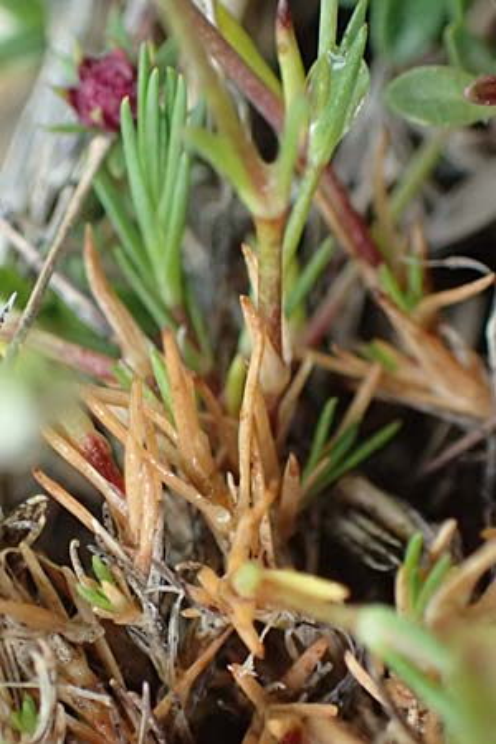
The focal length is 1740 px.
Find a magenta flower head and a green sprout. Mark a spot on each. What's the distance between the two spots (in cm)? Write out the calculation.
Magenta flower head: pixel (103, 90), depth ≈ 10.7 cm
Green sprout: pixel (151, 190), depth ≈ 10.3 cm
Gap in the image plane ≈ 0.7 cm
Depth gap = 10.7 - 10.3 = 0.4 cm
Total distance = √(gap in the image plane² + depth gap²) = √(0.7² + 0.4²) = 0.8 cm
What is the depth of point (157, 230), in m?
0.10
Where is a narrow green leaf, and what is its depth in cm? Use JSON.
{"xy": [138, 184], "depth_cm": 10.1}
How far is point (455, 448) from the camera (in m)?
0.11
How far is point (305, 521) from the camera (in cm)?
10.4
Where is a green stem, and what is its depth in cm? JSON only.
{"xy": [270, 275], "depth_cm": 9.2}
